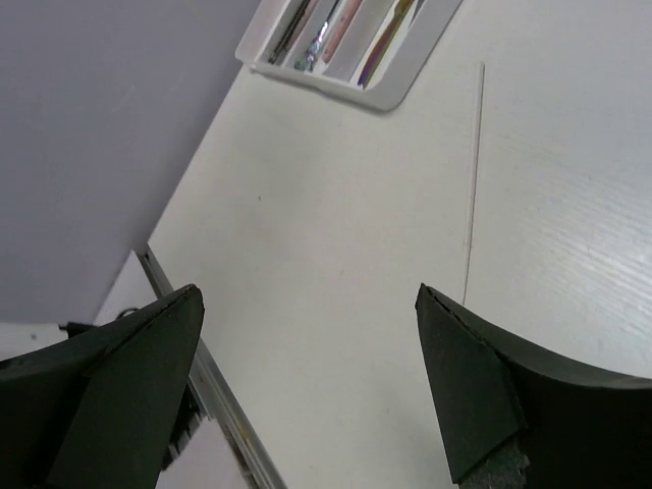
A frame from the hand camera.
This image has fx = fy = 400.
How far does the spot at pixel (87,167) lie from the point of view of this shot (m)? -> 0.675 m
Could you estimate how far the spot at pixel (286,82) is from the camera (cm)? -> 59.8 cm
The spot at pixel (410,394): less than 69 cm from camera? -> yes
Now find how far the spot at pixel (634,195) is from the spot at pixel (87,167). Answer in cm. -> 74.8 cm
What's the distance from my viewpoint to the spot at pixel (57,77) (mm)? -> 597 mm
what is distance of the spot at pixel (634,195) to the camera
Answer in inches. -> 10.7 in
